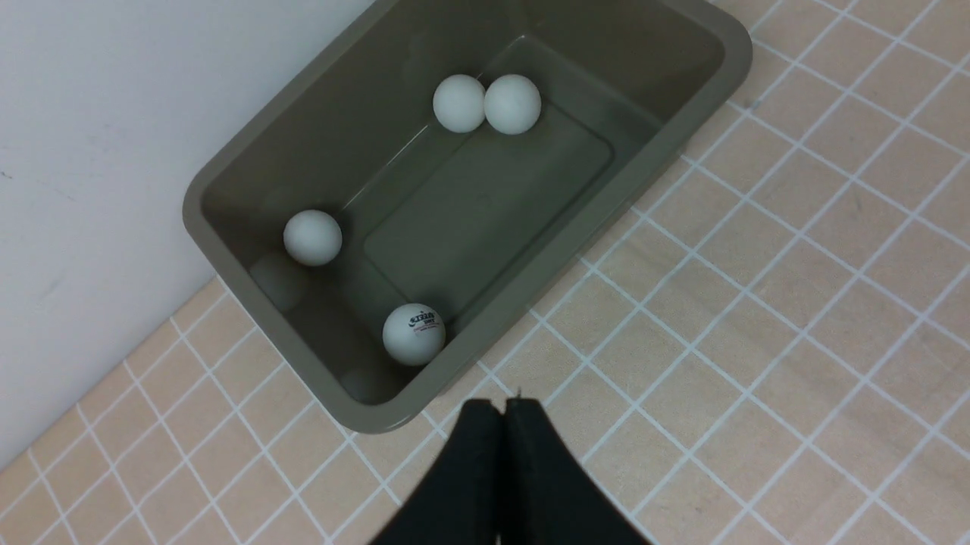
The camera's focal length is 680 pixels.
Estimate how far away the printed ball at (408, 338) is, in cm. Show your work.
Real size ≈ 3.9 cm
Edges: (391, 356), (436, 311)
Size in the image = √((436 − 391)² + (356 − 311)²) = 64 px
Distance = focal length × real size ÷ size in the image = 680 × 3.9 ÷ 64 = 41.4 cm
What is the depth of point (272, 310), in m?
0.380
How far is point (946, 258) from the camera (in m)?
0.390
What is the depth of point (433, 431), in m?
0.428
